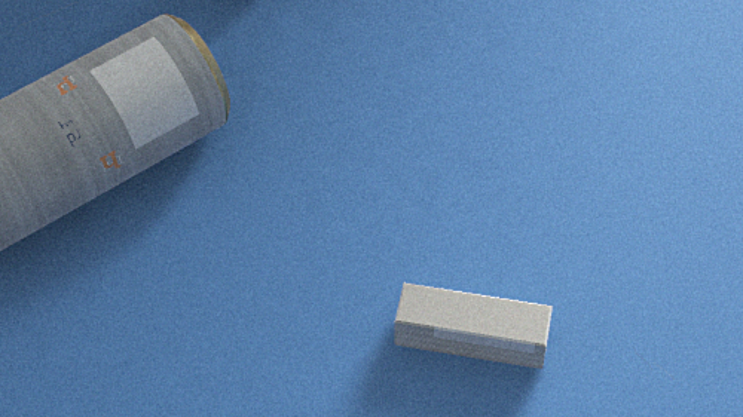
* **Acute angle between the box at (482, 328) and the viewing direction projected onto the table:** 77 deg
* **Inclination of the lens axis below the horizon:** 55 deg
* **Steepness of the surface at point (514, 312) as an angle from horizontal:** 0 deg
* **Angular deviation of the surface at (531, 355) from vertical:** 0 deg
